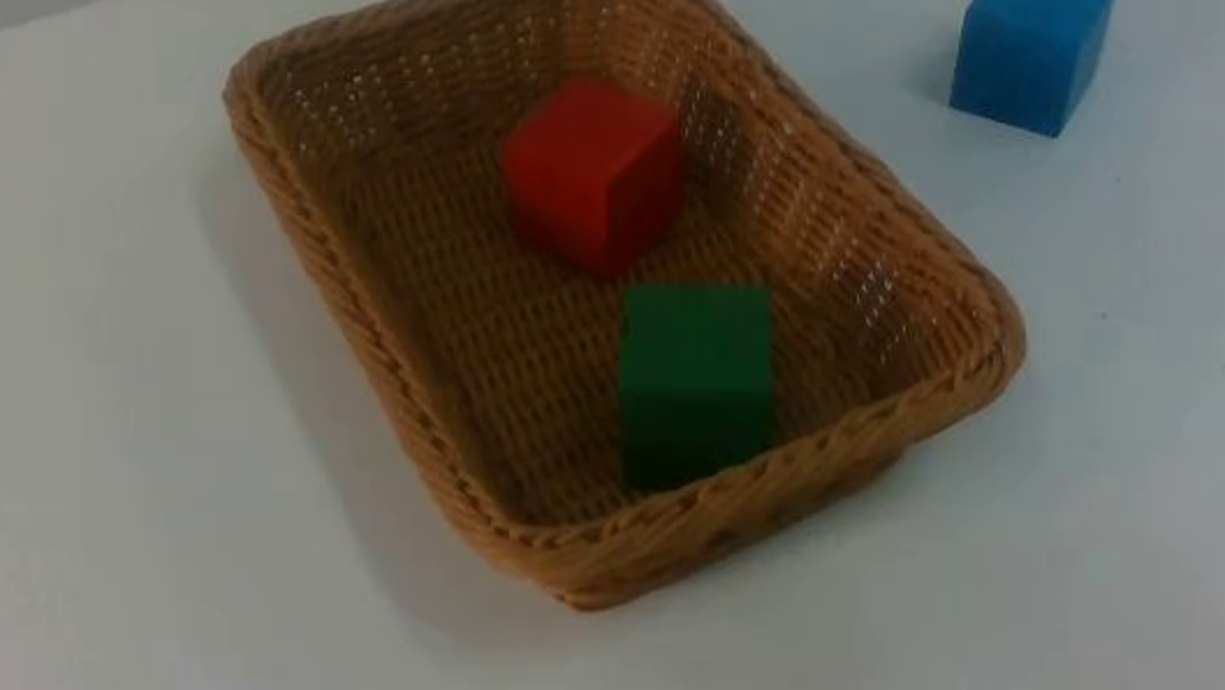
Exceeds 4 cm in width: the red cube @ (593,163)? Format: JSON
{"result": true}
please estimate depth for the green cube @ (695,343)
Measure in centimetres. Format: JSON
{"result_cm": 45.4}
